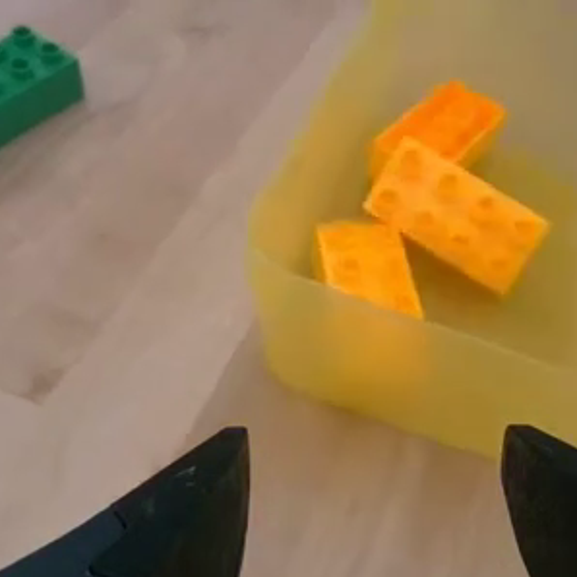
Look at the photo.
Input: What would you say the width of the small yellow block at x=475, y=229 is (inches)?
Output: approximately 1.3 in
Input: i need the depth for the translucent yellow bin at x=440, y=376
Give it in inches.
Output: approximately 7.1 in
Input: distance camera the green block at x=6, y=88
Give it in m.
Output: approximately 0.248 m
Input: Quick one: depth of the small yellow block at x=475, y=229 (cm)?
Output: approximately 22.7 cm
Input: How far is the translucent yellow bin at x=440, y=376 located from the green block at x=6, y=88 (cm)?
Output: approximately 20.7 cm
